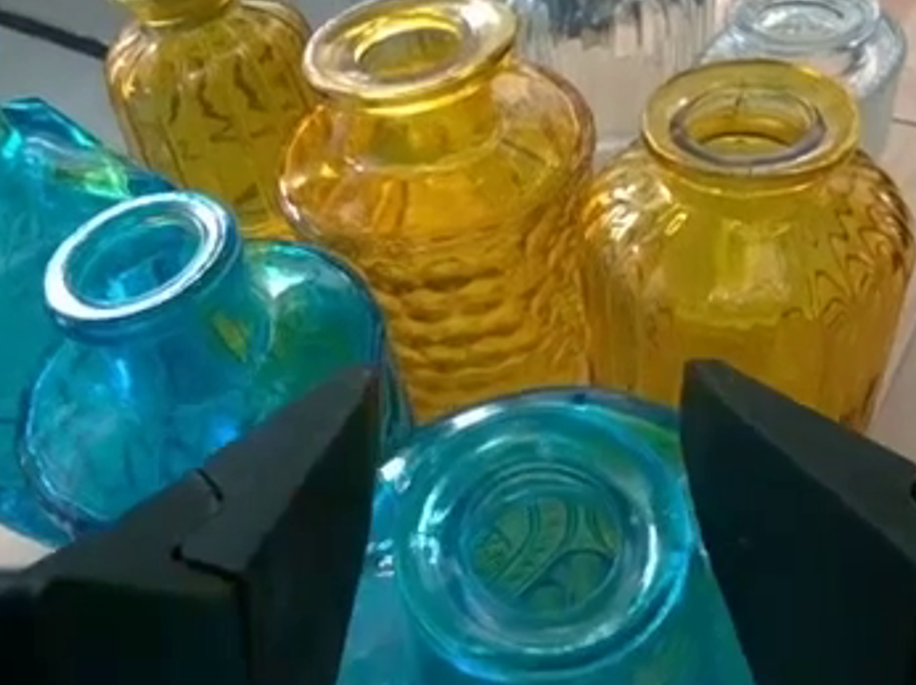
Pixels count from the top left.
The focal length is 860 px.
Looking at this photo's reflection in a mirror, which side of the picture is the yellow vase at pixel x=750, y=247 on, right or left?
Left.
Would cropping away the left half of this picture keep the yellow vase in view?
Yes.
